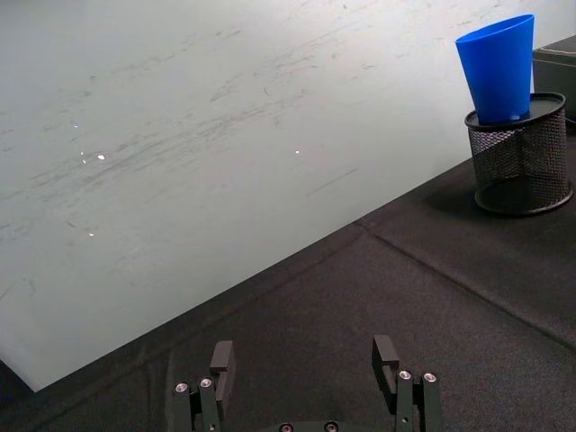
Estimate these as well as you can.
Operator: Give me a length estimate for the blue cup.
(A) 1 inch
(B) 4 inches
(C) 2 inches
(D) 6 inches
Robot: (B) 4 inches
